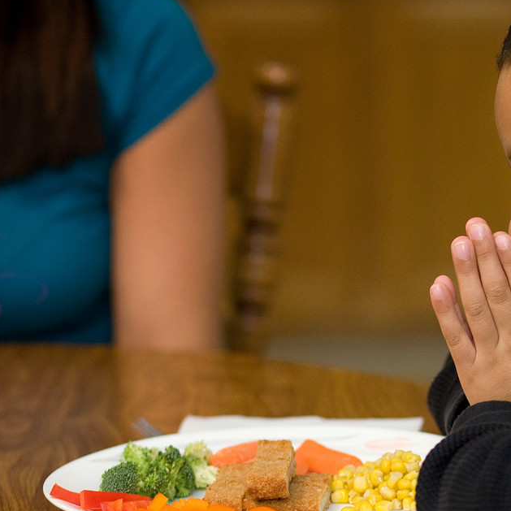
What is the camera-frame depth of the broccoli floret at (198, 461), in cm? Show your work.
Opposite edges: (189, 443), (207, 487)
True span parallel to the image plane ≈ 2.6 cm
Span in pixels = √((207 - 189)² + (487 - 443)²) = 48 px
Focal length ≈ 2500 px
Depth = focal length · true span / span in pixels = 2500 · 2.6 / 48 = 135.4 cm
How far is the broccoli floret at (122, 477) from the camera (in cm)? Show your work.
Opposite edges: (101, 477), (139, 477)
True span parallel to the image plane ≈ 2.1 cm
Span in pixels = 139 - 101 = 38 px
Depth = focal length · true span / span in pixels = 2500 · 2.1 / 38 = 138.2 cm
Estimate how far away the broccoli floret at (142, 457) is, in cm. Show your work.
Opposite edges: (125, 446), (152, 464)
True span parallel to the image plane ≈ 1.8 cm
Span in pixels = √((152 - 125)² + (464 - 446)²) = 32 px
Depth = focal length · true span / span in pixels = 2500 · 1.8 / 32 = 140.6 cm
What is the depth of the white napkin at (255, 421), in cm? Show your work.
Opposite edges: (180, 423), (422, 423)
True span parallel to the image plane ≈ 14.8 cm
Span in pixels = 422 - 180 = 242 px
Depth = focal length · true span / span in pixels = 2500 · 14.8 / 242 = 152.9 cm
